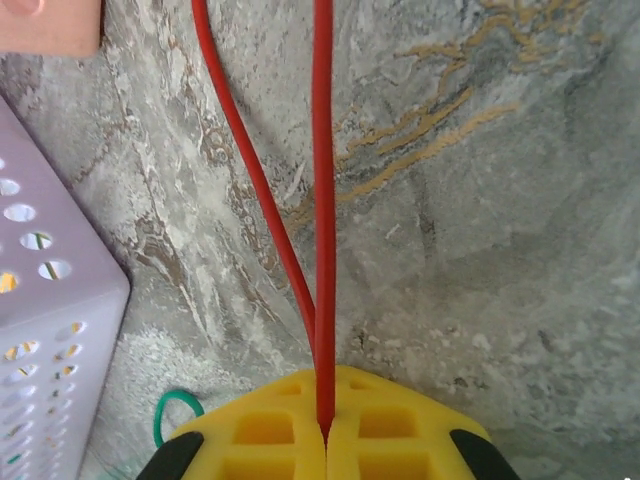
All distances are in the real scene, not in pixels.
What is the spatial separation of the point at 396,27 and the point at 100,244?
0.13 meters

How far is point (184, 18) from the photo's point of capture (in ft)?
0.33

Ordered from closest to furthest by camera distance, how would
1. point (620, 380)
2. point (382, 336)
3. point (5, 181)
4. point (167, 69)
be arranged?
point (620, 380), point (382, 336), point (167, 69), point (5, 181)

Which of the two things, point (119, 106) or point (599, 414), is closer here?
point (599, 414)

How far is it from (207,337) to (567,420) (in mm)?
100

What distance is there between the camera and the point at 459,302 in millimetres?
72

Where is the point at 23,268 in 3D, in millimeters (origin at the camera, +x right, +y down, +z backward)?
(-98, 9, -127)

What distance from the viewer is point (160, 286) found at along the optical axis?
13.8 cm

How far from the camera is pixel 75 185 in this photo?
16.2 cm

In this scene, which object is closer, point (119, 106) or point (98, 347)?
point (119, 106)

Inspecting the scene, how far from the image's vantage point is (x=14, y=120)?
175 millimetres

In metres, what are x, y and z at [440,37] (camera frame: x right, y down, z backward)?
(0.020, -0.033, -0.064)

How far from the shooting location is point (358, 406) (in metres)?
0.07

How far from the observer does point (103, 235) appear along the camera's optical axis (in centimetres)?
15.6

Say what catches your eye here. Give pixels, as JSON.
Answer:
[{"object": "red cable", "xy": [322, 200]}]

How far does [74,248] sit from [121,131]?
0.05 metres

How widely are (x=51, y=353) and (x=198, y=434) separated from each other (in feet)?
0.34

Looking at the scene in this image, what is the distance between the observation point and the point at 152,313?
0.480 ft
